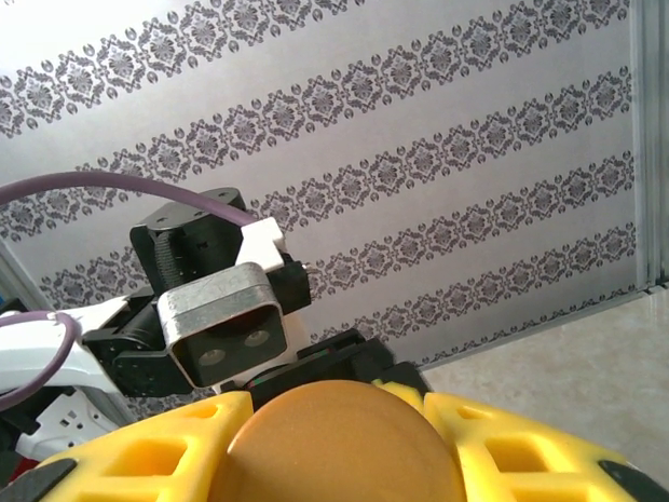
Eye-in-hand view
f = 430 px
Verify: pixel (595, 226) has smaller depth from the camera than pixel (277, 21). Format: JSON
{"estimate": false}
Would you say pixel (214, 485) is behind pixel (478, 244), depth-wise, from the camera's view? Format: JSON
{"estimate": false}
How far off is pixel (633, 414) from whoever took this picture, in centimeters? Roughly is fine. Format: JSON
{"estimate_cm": 54}
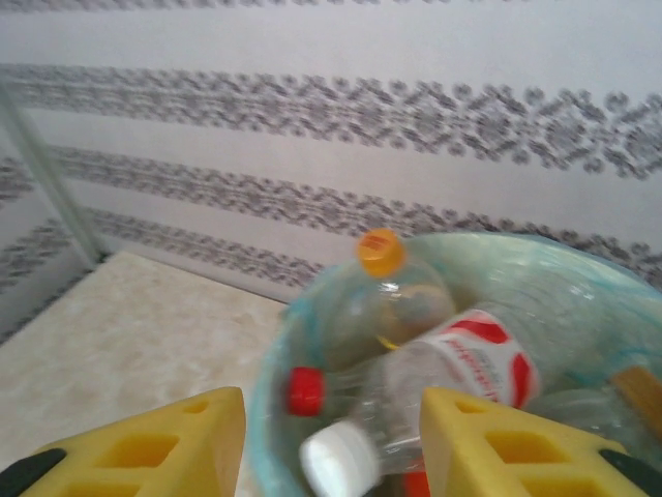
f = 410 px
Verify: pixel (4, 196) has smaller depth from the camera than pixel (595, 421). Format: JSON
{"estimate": false}
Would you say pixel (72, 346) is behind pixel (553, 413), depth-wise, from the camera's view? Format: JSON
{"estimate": true}
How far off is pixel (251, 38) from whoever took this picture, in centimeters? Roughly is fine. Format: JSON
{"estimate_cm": 42}
